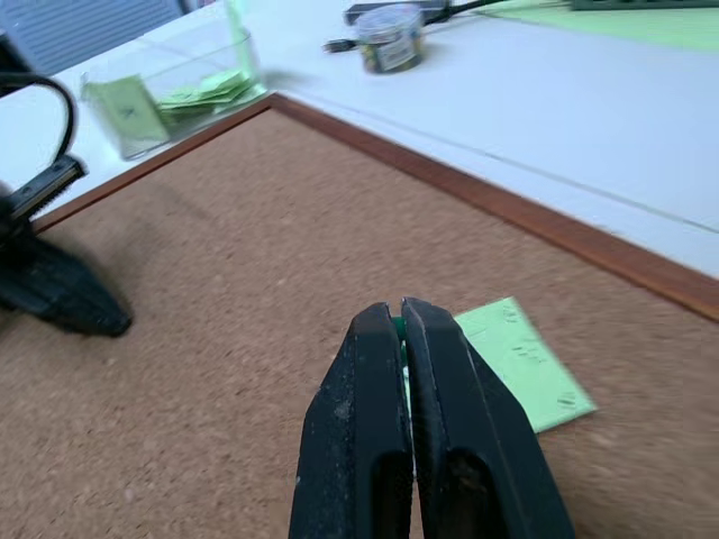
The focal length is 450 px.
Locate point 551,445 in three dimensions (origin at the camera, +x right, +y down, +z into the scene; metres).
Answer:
(0.061, 0.054, 0.136)

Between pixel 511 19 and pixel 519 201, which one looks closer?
pixel 519 201

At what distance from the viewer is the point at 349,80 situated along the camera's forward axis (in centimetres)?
39.2

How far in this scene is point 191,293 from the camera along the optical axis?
219mm

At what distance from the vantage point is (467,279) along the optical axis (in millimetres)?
189

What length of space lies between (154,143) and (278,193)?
0.604ft

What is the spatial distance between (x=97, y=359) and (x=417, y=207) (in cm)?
17.0

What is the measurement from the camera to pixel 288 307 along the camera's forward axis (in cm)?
19.9

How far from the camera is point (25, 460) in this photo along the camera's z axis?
172mm

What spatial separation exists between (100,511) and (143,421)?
3.3 cm

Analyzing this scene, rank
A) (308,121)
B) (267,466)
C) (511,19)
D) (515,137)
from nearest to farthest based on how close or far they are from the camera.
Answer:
(267,466), (515,137), (308,121), (511,19)

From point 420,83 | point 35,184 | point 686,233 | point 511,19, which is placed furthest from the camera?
point 511,19

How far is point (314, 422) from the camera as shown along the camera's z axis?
6.6 centimetres

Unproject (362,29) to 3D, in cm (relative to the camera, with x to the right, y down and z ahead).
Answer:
(0.7, -20.7, 37.6)

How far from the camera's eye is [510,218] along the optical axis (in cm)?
20.7

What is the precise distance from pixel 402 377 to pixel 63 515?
153mm

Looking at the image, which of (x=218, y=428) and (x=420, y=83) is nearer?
(x=218, y=428)

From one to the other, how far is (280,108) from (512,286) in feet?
0.82

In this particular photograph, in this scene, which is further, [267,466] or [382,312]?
[267,466]

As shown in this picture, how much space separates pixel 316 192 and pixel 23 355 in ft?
0.56

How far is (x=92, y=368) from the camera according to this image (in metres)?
0.20

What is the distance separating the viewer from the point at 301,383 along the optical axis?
0.559 ft

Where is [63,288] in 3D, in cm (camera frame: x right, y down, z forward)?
(-14.1, 0.8, 21.2)
